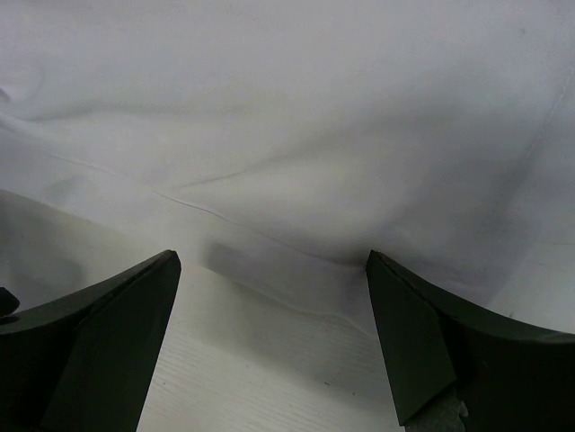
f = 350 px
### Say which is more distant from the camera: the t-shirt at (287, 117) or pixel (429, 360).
t-shirt at (287, 117)

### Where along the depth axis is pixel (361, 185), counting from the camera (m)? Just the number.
0.142

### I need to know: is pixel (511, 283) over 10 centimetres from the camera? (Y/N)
Y.

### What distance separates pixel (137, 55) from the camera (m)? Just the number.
0.160

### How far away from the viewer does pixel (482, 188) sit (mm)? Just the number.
127

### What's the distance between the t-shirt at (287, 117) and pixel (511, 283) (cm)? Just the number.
10.9

